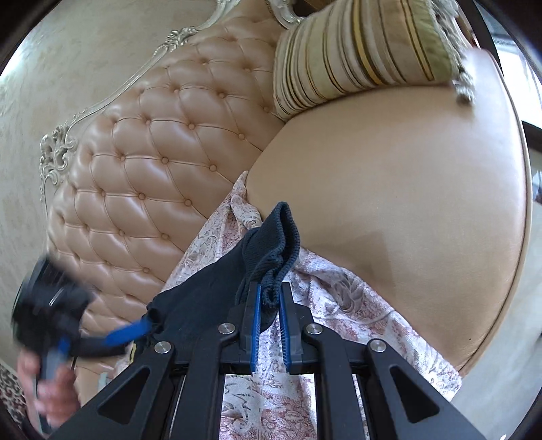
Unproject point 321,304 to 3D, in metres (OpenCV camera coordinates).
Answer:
(0.044, 0.060, 0.163)

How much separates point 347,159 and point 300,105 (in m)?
0.286

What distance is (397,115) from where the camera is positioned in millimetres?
191

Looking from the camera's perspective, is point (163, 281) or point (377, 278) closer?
point (377, 278)

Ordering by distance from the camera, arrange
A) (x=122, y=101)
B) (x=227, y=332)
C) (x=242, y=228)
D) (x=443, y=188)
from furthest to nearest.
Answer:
(x=122, y=101) → (x=242, y=228) → (x=443, y=188) → (x=227, y=332)

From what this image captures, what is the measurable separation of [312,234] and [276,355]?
0.425ft

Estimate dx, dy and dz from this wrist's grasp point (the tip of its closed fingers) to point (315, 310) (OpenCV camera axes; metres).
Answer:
(0.038, 0.028, 0.030)

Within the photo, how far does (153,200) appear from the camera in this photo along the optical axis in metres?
0.550

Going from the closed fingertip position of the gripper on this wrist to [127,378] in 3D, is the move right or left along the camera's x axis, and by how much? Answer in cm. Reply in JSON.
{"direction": "left", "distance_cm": 4.7}

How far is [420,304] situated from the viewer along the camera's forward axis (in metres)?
0.107

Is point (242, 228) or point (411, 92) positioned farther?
point (242, 228)

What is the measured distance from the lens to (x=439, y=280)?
102mm

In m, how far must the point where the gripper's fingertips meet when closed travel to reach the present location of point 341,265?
0.081

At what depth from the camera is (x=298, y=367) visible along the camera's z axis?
0.064m

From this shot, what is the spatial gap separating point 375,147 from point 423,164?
7.1 cm

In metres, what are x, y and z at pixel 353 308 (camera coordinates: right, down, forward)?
(0.067, 0.060, 0.146)

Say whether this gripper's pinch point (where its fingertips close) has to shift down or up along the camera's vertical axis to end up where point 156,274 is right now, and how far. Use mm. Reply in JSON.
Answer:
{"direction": "down", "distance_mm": 106}

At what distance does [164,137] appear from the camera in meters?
0.507

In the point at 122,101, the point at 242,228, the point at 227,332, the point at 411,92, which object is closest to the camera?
the point at 227,332

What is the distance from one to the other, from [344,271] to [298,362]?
11.3cm

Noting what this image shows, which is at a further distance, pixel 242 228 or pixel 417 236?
pixel 242 228

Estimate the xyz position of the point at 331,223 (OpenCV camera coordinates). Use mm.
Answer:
(65, -8, 208)

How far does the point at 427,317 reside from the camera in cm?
9.8

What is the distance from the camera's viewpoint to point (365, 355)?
0.203 feet

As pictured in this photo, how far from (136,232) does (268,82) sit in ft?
2.039

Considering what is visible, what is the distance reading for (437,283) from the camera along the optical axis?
0.102 m

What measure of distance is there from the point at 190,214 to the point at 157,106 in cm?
36.2
